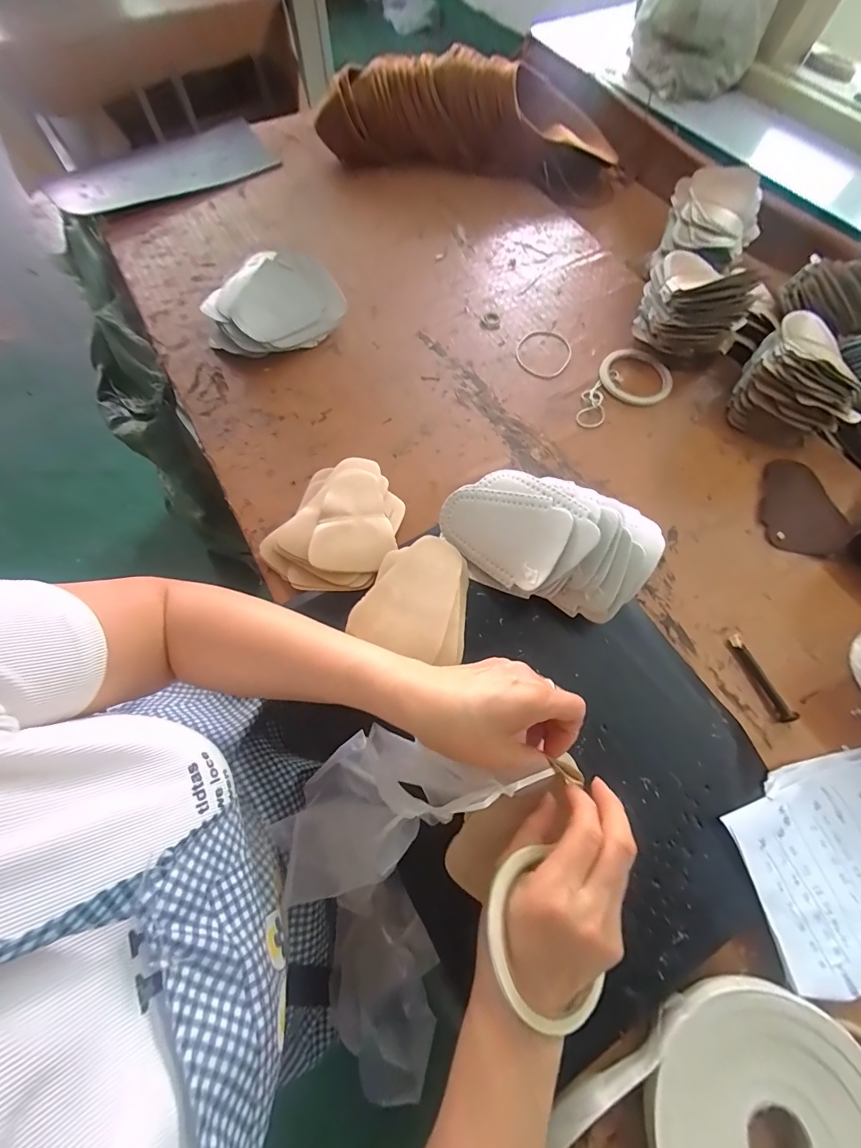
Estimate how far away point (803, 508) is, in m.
0.486
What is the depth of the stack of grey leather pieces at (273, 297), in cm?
55.2
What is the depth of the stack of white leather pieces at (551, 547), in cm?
40.4
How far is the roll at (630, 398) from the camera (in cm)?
55.6
